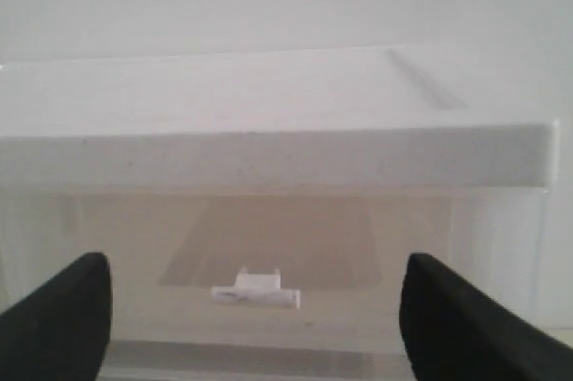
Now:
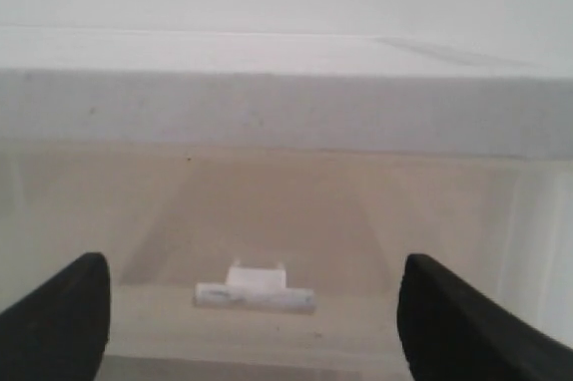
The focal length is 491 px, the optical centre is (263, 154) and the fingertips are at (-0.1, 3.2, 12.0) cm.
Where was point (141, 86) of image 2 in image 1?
[164, 143]
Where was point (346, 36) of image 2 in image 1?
[357, 50]
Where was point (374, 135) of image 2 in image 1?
[341, 172]
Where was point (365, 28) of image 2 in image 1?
[375, 40]
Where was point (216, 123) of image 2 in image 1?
[219, 168]
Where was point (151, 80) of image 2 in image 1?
[171, 138]
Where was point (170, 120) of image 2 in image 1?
[185, 167]
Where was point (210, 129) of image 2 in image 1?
[215, 173]
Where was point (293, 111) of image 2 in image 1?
[276, 158]
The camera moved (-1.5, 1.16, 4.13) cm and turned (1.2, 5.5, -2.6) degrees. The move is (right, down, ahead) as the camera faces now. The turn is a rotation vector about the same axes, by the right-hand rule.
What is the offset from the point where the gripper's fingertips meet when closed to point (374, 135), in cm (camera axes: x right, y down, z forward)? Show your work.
In image 1: (341, 172)
Lens distortion: small
Without the rotation = (341, 172) rotated by (-1.2, -5.5, 2.6) degrees = (292, 184)
Parallax in x = 292 − 374 = -82 px
Pixels from centre = 292 − 263 = 29 px
Depth = (focal length × move right − pixels from centre × move ahead) ÷ parallax = (491 × (-1.5) − 29 × 4.13) ÷ (-82) = (-736.5 − 119.77) ÷ (-82) = -856.27 ÷ (-82) = 10.4 cm
Right of the camera = (x − centre x) × depth ÷ focal length = (374 − 263) × 10.4 ÷ 491 = 2.4 cm
Down from the camera = (y − centre y) × depth ÷ focal length = (135 − 154) × 10.4 ÷ 491 = -0.4 cm
Offset = (right, down, depth) − fingertips = (2.4, -0.4, 10.4) − (-0.1, 3.2, 12.0) = (2.5, -3.6, -1.6) cm
Between the fingers? no
